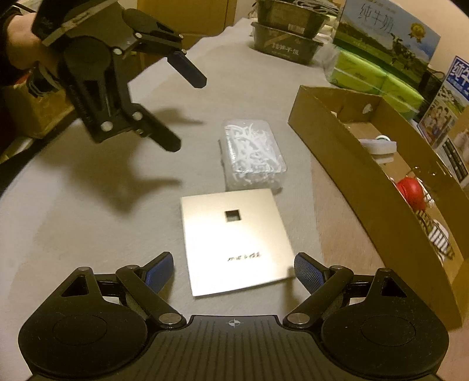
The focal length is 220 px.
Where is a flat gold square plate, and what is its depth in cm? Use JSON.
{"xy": [234, 240], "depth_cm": 17.0}
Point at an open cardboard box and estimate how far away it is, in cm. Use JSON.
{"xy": [366, 199], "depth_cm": 19.2}
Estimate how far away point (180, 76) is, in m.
0.339
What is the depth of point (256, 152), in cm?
20.5
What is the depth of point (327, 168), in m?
0.239
